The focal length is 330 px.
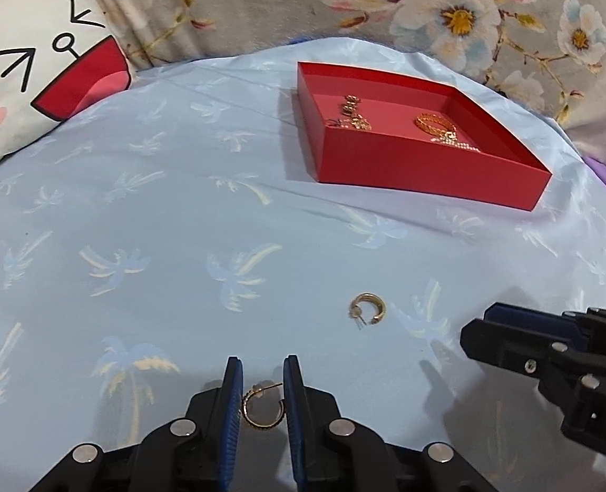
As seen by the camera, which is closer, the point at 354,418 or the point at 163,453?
the point at 163,453

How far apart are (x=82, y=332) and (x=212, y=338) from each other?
7.0 cm

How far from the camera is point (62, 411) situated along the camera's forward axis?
10.0 centimetres

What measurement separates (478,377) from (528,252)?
0.481 feet

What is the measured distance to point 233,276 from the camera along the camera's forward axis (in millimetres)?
172

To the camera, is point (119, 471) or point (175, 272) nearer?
point (119, 471)

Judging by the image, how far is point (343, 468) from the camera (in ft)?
0.21

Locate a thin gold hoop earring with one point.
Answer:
(260,410)

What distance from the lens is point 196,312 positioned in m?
0.15

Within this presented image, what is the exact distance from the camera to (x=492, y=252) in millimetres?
218

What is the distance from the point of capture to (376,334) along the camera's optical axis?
15.5 centimetres

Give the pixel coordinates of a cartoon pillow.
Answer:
[14,82]

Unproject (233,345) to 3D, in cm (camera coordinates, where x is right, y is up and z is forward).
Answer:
(-3.1, -4.5, 14.1)

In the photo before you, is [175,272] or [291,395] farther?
[175,272]

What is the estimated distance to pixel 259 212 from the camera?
0.21 metres

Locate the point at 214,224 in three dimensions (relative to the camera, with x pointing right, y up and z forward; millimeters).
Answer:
(-56, 14, 201)

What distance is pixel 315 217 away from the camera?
0.707ft

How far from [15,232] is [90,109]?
258mm

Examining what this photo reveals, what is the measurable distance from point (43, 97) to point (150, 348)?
0.39 metres
